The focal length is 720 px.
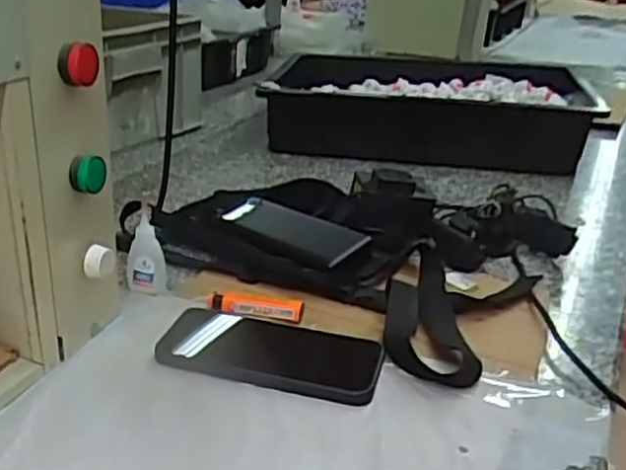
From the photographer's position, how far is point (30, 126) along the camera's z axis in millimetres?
460

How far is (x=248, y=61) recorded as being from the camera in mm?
1594

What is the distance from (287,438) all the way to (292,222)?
314mm

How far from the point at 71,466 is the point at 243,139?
80.9 cm

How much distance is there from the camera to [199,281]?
0.673 meters

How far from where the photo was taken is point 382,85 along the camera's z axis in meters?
1.256

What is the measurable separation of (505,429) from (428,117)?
1.933 ft

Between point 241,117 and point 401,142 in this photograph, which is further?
point 241,117

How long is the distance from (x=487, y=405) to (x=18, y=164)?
35.7cm

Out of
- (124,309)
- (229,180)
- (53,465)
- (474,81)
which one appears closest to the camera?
(53,465)

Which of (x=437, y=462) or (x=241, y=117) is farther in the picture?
(x=241, y=117)

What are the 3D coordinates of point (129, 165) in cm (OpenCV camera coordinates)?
(-26.3, -10.0, 101.5)

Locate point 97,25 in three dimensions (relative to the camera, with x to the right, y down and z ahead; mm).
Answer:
(-153, -148, 507)

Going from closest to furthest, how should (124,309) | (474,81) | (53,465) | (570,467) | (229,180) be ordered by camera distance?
1. (53,465)
2. (570,467)
3. (124,309)
4. (229,180)
5. (474,81)

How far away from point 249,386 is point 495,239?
36.4 cm

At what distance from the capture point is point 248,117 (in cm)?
129.4

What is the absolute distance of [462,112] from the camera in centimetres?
100.0

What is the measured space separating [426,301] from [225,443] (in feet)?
0.774

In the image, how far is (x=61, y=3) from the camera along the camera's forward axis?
47.1 cm

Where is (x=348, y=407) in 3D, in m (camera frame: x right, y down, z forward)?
(0.024, 0.119, 0.493)

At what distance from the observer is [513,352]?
23.51 inches

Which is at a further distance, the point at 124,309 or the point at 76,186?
the point at 124,309

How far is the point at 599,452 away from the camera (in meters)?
0.490
